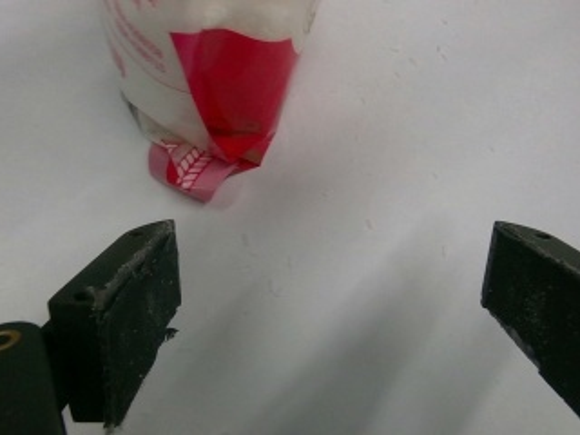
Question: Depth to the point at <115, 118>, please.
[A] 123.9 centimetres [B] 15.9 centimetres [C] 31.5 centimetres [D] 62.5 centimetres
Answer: [B] 15.9 centimetres

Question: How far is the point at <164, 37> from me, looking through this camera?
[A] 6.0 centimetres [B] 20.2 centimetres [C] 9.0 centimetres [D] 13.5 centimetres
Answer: [C] 9.0 centimetres

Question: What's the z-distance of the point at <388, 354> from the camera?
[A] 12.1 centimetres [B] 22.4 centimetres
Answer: [A] 12.1 centimetres

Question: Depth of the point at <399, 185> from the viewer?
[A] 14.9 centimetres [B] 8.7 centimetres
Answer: [A] 14.9 centimetres

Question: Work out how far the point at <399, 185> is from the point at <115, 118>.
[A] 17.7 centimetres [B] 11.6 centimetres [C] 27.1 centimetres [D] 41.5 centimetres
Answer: [B] 11.6 centimetres

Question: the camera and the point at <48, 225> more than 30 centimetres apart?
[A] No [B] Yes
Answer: [A] No

